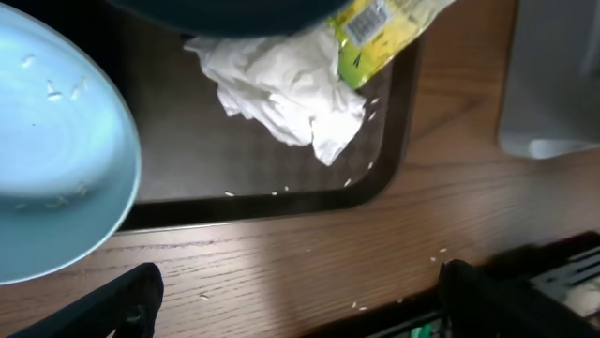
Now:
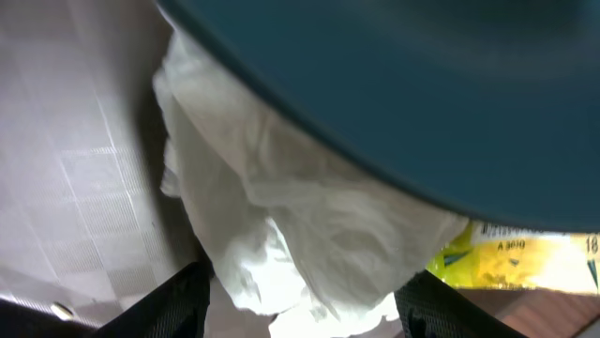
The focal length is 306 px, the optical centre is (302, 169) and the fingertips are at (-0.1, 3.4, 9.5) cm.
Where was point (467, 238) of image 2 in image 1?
[353, 48]
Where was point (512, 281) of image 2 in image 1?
[392, 51]
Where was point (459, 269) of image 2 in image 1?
[364, 64]
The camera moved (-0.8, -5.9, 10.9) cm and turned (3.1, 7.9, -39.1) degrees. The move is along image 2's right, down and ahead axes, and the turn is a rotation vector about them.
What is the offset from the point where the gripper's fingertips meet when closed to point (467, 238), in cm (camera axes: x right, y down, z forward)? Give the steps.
Same point in image 1: (353, 48)
Lens distortion: small
Corrected for the turn = (353, 48) rotated by (-3.1, -7.9, 39.1) degrees = (369, 111)
Disparity in y = 111 - 238 = -127 px
Pixels from centre = 111 - 169 = -58 px
Depth = (focal length * move down - pixels from centre * move ahead) / disparity = (306 * (-5.9) - (-58) * 10.9) / (-127) = (-1805.4 - (-632.2)) / (-127) = -1173.2 / (-127) = 9.2 cm
Right of the camera = (x - centre x) * depth / focal length = (467 - 302) * 9.2 / 306 = 5.0 cm
Down from the camera = (y - centre y) * depth / focal length = (238 - 169) * 9.2 / 306 = 2.1 cm
From the fingertips = (right, down, depth) - fingertips = (5.0, 2.1, 9.2) - (-0.1, 3.4, 9.5) = (5.1, -1.3, -0.3) cm
Would the fingertips close on that exact spot? no
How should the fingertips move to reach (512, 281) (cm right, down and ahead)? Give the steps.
Same point in image 1: (392, 51)
Lens distortion: small
Corrected for the turn = (392, 51) rotated by (-3.1, -7.9, 39.1) degrees = (395, 138)
Disparity in y = 138 - 281 = -143 px
Pixels from centre = 138 - 169 = -31 px
Depth = (focal length * move down - pixels from centre * move ahead) / disparity = (306 * (-5.9) - (-31) * 10.9) / (-143) = (-1805.4 - (-337.9)) / (-143) = -1467.5 / (-143) = 10.3 cm
Right of the camera = (x - centre x) * depth / focal length = (512 - 302) * 10.3 / 306 = 7.1 cm
Down from the camera = (y - centre y) * depth / focal length = (281 - 169) * 10.3 / 306 = 3.8 cm
From the fingertips = (right, down, depth) - fingertips = (7.1, 3.8, 10.3) - (-0.1, 3.4, 9.5) = (7.2, 0.4, 0.8) cm
Would the fingertips close on that exact spot? no
